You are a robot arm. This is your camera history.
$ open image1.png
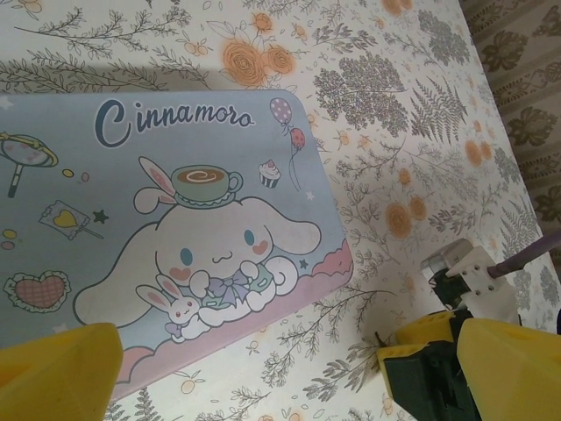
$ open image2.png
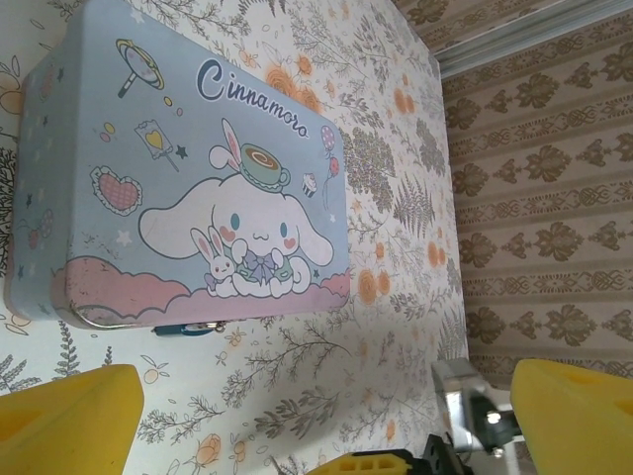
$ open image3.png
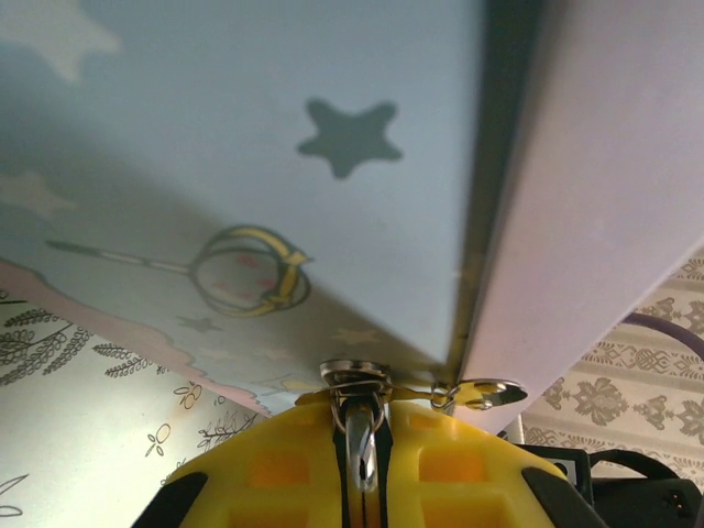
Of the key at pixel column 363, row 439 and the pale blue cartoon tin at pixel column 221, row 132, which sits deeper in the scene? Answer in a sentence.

I'd go with the key.

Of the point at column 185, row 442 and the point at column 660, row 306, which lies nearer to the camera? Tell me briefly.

Looks like the point at column 185, row 442.

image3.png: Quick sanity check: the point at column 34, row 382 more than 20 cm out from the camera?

nope

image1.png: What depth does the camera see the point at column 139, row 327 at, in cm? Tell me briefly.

14.2 cm.

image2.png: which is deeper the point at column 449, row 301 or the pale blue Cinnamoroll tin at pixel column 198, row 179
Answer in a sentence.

My answer is the point at column 449, row 301.

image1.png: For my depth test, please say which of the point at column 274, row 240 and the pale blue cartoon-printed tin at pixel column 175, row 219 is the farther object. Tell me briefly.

The point at column 274, row 240, I'd say.

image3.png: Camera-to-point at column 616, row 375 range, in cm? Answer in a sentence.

It's about 62.1 cm away.

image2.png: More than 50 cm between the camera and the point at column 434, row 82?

yep

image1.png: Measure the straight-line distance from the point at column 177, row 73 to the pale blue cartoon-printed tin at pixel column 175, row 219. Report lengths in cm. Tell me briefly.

Roughly 15.2 cm.

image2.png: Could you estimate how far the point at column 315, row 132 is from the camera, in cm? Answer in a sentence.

I'd estimate 24.9 cm.

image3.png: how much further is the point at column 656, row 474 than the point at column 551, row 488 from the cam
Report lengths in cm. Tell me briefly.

Roughly 16.1 cm.

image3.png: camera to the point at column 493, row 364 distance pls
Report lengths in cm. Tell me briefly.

Roughly 7.5 cm from the viewpoint.

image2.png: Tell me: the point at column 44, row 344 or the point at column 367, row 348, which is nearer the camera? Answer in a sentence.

The point at column 44, row 344 is closer.

